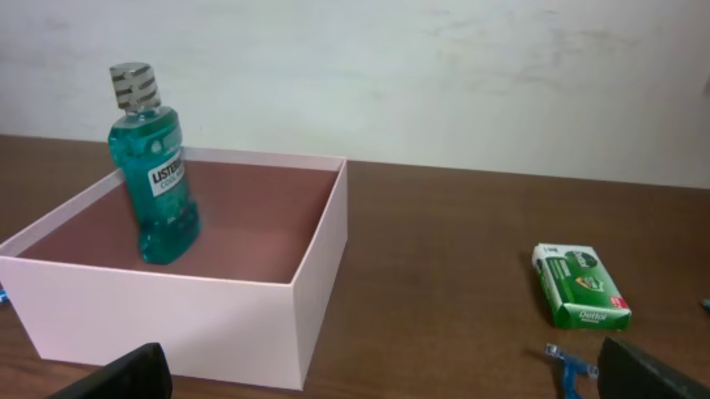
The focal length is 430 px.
Slicing the image top to bottom at a point between the teal mouthwash bottle located at (145, 134) and the green packet located at (583, 297), would the green packet located at (583, 297) be in the left or right half?
right
After rotating the image 180 degrees, would the teal mouthwash bottle located at (145, 134) be shown lower than the green packet located at (583, 297)?
yes
